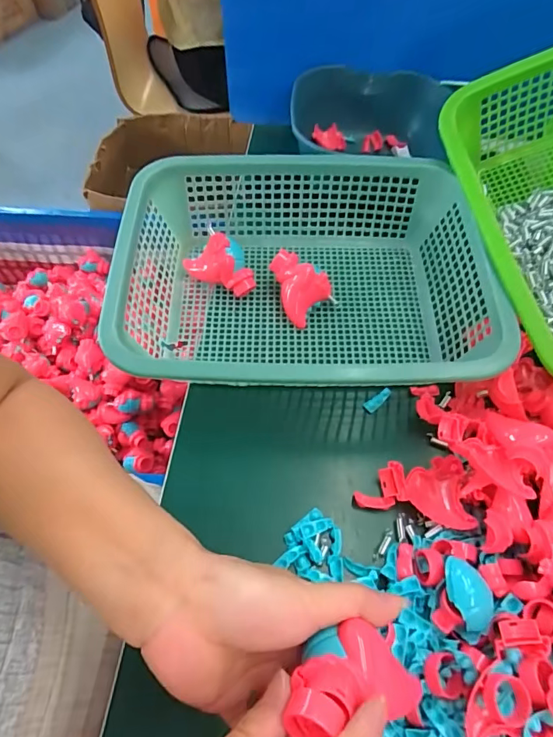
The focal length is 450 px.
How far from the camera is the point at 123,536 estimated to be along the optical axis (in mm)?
238

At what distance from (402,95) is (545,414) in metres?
0.483

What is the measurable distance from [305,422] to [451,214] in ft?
0.886

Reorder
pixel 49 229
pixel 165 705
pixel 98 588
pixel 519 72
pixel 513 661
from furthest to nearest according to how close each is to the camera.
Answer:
pixel 49 229
pixel 519 72
pixel 165 705
pixel 513 661
pixel 98 588

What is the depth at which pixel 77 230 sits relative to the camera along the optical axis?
3.347 feet

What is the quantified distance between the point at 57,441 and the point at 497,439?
0.330 m

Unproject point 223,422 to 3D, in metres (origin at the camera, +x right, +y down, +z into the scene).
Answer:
(-0.053, 0.053, 0.440)

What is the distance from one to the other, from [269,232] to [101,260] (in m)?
0.651

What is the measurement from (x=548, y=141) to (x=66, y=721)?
726 mm

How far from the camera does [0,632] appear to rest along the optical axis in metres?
0.292

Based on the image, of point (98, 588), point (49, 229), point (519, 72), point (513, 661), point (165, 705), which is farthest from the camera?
point (49, 229)

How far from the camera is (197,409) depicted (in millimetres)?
435

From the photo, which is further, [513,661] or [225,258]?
[225,258]

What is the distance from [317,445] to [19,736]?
0.300 meters

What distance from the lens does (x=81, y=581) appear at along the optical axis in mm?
234

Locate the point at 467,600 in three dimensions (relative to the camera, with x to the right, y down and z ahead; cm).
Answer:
(13.1, 15.9, 30.7)

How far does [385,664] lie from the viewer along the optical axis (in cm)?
22.5

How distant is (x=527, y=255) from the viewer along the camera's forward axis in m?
0.465

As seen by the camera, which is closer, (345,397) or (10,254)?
(345,397)

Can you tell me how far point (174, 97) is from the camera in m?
1.251

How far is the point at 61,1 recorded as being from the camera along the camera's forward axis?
6.946 feet

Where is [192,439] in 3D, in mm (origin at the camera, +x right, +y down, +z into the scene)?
(-82, 69, 434)

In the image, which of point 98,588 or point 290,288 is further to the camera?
point 290,288
